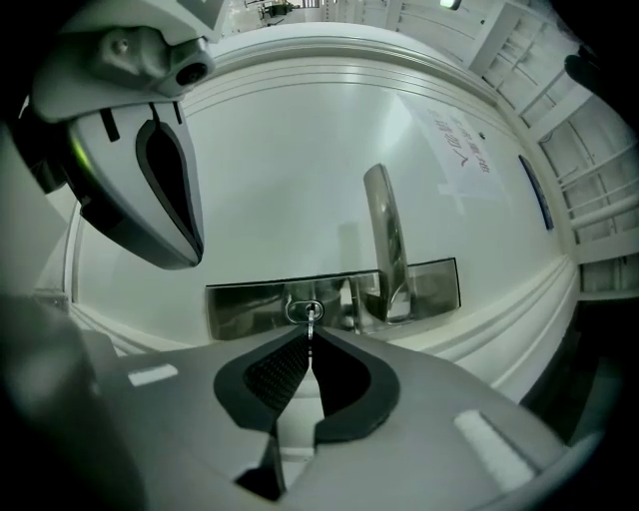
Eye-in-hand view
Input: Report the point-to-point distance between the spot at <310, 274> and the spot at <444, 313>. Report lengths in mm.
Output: 179
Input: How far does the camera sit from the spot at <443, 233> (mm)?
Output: 177
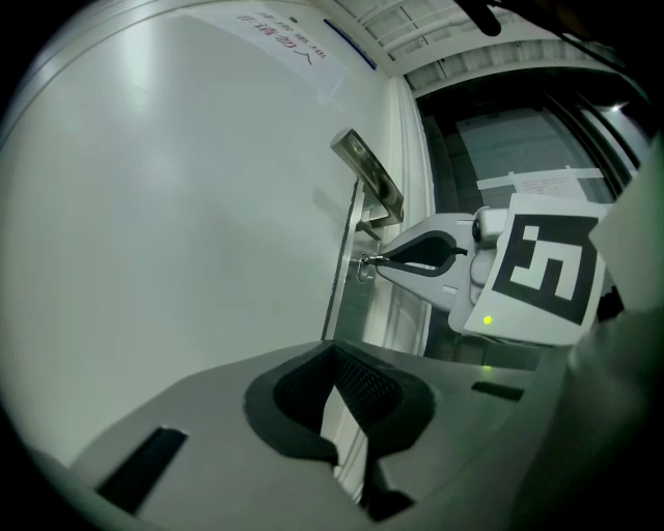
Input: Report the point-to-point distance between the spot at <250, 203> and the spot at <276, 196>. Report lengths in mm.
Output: 26
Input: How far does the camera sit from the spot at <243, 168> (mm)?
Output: 113
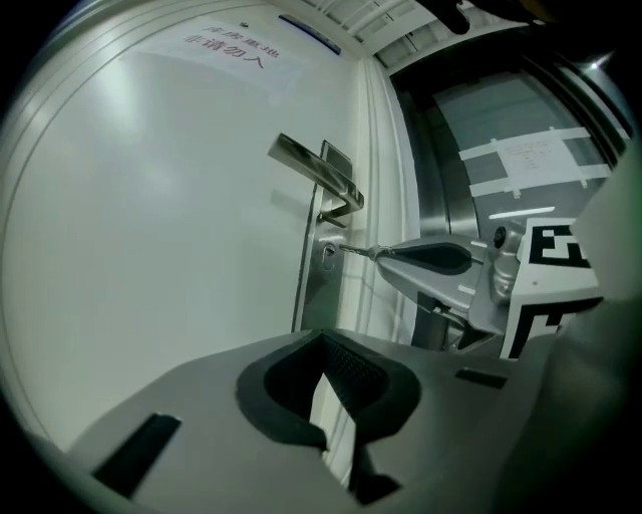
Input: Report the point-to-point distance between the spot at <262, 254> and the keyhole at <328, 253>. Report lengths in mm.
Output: 90
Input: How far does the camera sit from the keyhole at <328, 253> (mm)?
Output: 211
